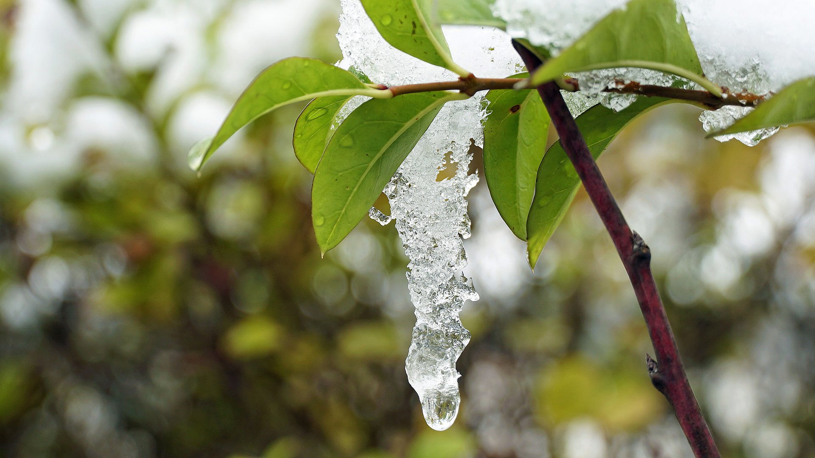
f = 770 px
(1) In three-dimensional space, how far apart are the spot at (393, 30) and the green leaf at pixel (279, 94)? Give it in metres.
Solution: 0.030 metres
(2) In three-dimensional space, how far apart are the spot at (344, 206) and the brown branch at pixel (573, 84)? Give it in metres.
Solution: 0.062 metres
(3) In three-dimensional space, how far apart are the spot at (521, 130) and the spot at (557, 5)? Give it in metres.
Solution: 0.048 metres
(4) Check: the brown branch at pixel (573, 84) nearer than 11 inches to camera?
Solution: yes
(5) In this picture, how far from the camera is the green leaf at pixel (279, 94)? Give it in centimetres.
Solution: 16.8 centimetres
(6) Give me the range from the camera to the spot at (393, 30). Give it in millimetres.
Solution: 173 millimetres
